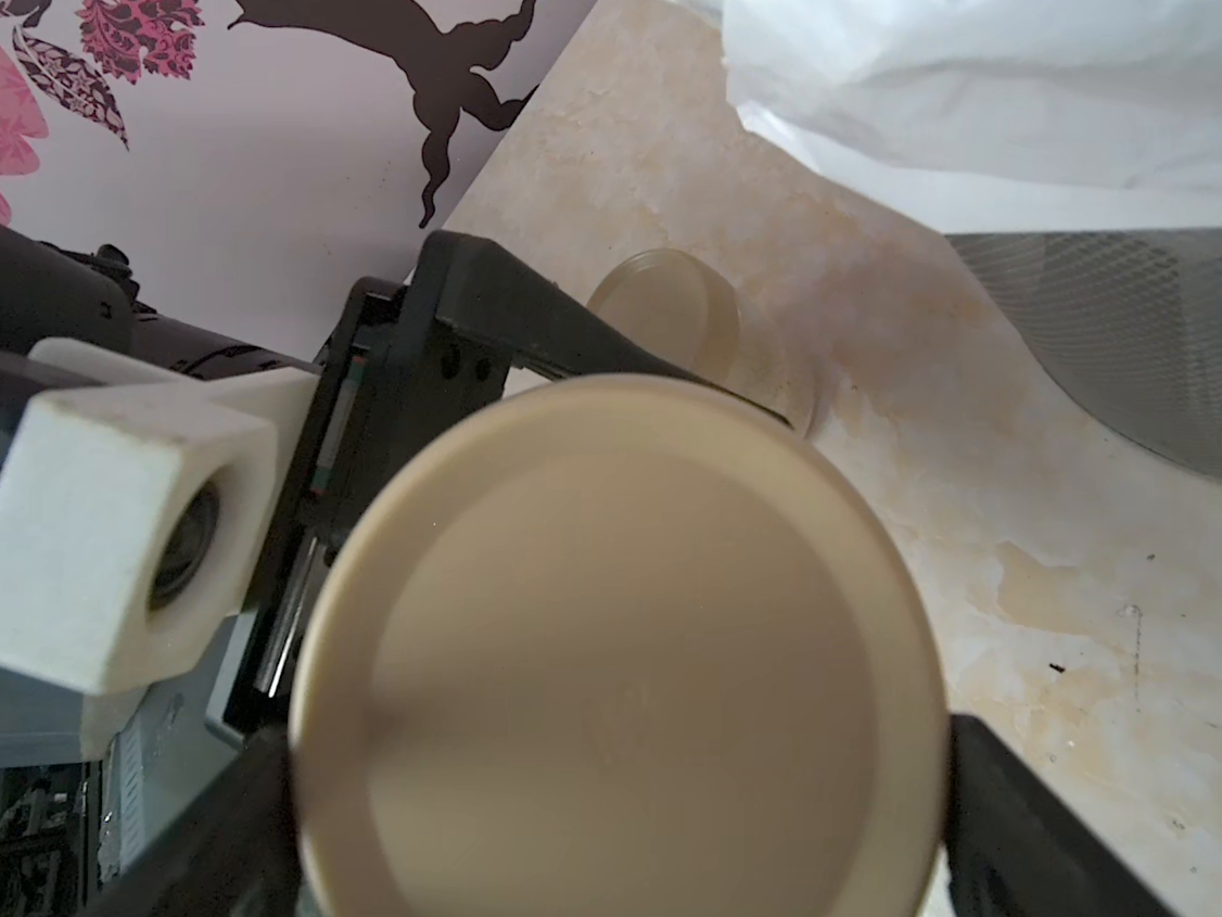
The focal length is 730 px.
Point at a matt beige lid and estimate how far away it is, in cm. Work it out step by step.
Position in the image: (618, 726)
Edge pixels: (295, 702), (943, 702)
Apparent span = 943 - 295 = 648 px
Physical span: about 7.7 cm
Depth = focal length * physical span / apparent span = 730 * 7.7 / 648 = 8.7 cm
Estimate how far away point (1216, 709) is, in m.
0.26
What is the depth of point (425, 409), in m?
0.17
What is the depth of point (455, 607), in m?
0.09
